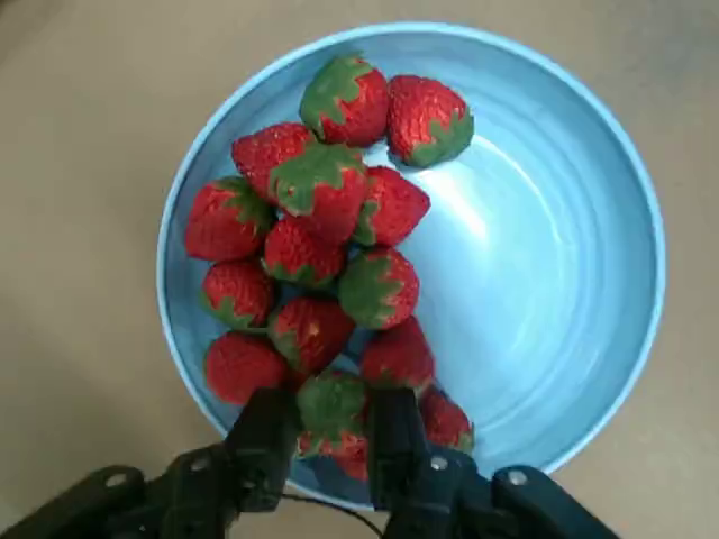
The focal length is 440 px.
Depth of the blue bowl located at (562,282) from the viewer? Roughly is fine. 0.19 m.
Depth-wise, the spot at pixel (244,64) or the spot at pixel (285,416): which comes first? The spot at pixel (285,416), I think.
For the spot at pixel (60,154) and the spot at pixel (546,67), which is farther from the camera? The spot at pixel (60,154) is farther.
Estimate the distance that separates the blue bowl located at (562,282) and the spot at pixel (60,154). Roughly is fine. It comes to 0.23 m.
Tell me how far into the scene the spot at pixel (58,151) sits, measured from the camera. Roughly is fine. Maybe 0.19 m.
